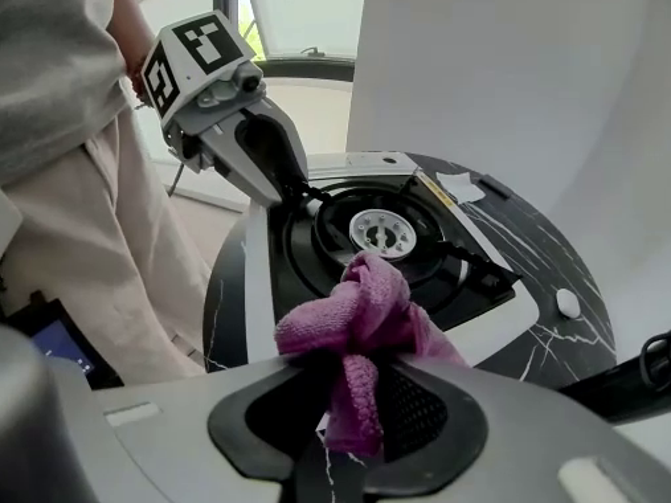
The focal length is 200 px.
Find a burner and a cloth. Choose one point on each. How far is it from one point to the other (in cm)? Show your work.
Burner: at (380, 232), depth ≈ 20.7 cm
Cloth: at (368, 311), depth ≈ 9.4 cm
Offset in the image plane ≈ 5.5 cm
Depth offset = 20.7 - 9.4 = 11.3 cm
Total distance = sqrt(offset in the image plane^2 + depth offset^2) = sqrt(5.5^2 + 11.3^2) = 12.6 cm
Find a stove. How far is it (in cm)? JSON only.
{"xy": [375, 204], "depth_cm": 22.8}
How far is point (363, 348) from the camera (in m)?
0.09
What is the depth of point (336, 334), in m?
0.09
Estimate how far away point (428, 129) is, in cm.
69.9
